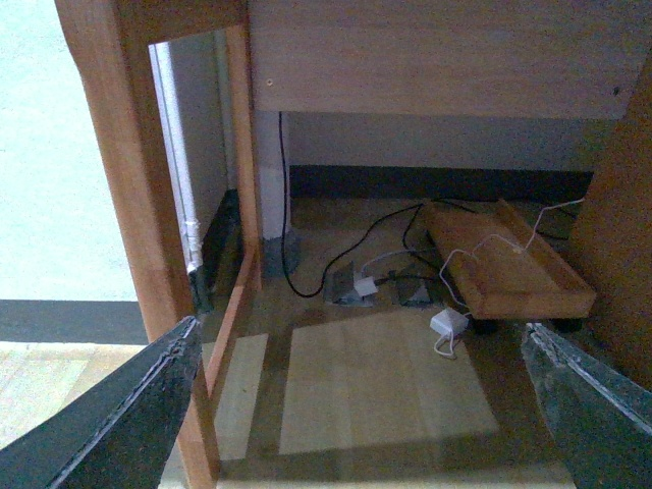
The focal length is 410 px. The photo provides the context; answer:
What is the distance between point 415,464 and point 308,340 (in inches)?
12.65

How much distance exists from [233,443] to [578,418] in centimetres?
65.3

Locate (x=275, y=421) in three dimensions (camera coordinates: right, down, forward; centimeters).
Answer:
(-8.4, 28.7, 68.2)

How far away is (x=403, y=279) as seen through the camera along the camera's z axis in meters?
1.031

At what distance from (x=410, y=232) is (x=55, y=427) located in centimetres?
120.2

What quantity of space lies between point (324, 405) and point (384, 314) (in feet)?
0.925

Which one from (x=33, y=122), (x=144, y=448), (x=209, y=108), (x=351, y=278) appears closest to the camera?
(x=144, y=448)

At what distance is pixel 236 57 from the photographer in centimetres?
70.0

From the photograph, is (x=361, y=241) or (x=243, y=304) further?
(x=361, y=241)

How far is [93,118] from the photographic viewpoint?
288 mm

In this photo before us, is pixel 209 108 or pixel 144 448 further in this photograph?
pixel 209 108

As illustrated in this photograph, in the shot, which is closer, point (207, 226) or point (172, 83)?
point (172, 83)

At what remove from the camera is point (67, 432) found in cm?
6.4

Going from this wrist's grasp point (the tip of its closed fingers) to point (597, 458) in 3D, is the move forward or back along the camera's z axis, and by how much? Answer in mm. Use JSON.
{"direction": "back", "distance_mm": 24}

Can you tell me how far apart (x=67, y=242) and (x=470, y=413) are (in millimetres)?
768

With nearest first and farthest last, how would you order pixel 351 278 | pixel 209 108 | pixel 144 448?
pixel 144 448
pixel 209 108
pixel 351 278

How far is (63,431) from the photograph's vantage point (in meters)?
0.064

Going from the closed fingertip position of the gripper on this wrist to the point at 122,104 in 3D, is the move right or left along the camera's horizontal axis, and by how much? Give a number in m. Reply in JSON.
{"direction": "left", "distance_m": 0.151}

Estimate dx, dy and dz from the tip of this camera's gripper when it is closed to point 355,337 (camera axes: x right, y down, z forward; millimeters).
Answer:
(53, 162, 755)

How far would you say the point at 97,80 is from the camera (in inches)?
10.78

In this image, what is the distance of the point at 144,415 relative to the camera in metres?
0.075

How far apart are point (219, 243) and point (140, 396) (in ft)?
3.036

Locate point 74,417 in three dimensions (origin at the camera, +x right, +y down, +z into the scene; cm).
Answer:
(-4.2, 2.8, 6.7)

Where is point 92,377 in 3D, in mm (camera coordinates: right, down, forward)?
(-459, 250, 792)

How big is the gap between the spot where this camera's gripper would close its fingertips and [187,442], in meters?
0.496

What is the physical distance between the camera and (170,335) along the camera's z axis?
0.297 feet

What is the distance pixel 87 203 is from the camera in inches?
27.07
